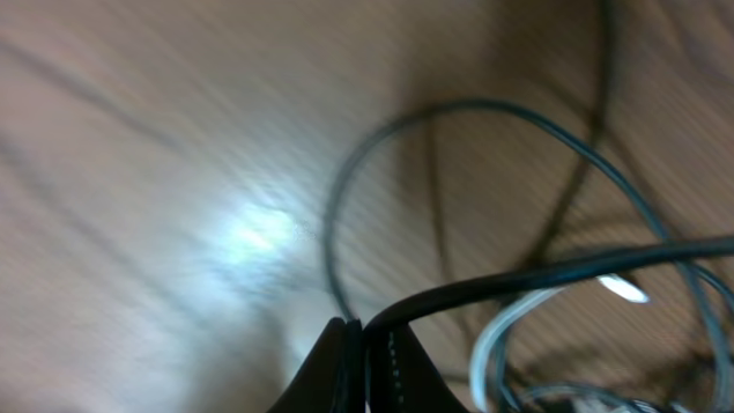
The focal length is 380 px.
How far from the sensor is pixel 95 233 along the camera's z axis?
0.192 metres

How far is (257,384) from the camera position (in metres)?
0.211

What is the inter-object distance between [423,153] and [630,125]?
10.0 cm

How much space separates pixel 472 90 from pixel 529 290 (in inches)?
4.21

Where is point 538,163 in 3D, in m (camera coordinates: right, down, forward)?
(0.083, -0.021, 0.181)

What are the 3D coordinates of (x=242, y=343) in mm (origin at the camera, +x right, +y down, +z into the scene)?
(-68, 75, 205)

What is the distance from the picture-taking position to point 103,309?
0.202 metres

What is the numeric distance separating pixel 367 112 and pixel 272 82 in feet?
0.152

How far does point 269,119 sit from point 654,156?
0.187 metres

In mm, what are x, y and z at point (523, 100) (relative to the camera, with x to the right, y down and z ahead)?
(73, -50, 175)

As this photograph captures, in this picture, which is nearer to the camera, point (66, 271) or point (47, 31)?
point (47, 31)

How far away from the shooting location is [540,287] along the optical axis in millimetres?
196

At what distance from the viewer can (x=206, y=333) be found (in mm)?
204

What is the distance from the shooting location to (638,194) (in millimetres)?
184

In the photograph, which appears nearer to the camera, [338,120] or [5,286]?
[338,120]

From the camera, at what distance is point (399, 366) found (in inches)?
2.70

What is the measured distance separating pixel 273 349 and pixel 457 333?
100 millimetres

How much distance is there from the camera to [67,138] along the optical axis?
0.181 m

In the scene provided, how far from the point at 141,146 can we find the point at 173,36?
0.177ft

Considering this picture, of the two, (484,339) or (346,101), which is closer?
(346,101)

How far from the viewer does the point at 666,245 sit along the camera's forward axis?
0.190 m
